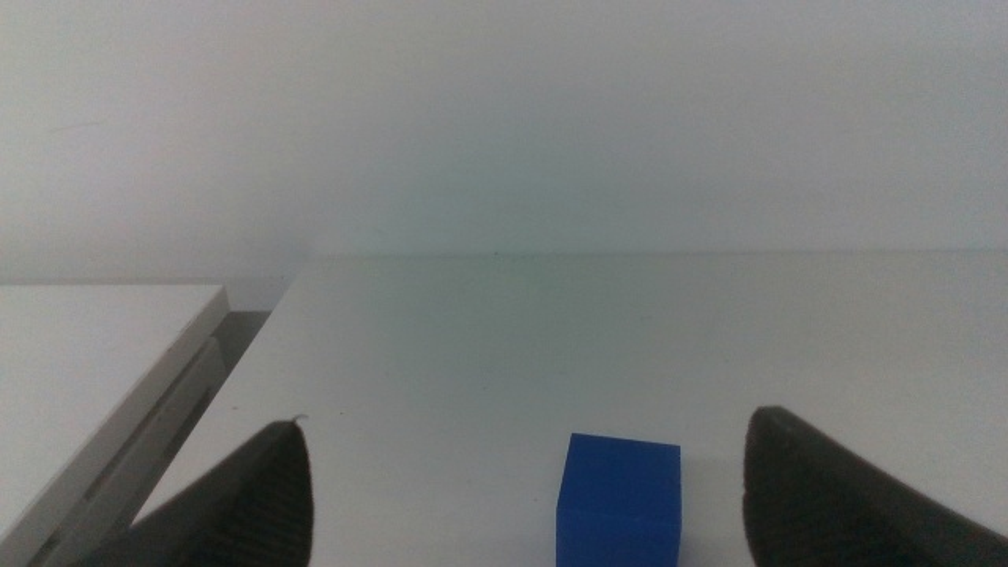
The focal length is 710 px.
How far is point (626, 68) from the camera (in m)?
0.563
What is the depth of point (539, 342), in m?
0.508
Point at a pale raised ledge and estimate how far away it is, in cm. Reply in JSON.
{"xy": [95, 363], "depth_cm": 49.9}
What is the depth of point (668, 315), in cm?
53.8
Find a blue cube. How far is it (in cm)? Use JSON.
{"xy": [621, 496], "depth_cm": 29.5}
